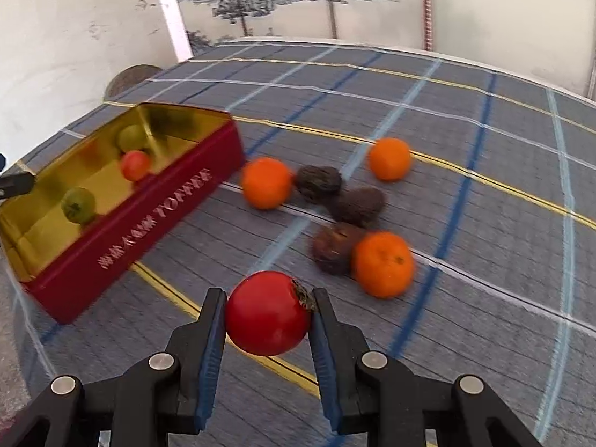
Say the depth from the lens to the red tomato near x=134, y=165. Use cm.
around 32.1 cm
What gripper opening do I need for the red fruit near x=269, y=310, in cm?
around 2.9 cm
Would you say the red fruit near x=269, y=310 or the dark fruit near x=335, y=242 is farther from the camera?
the dark fruit
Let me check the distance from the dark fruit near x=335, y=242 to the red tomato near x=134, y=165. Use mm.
around 225 mm
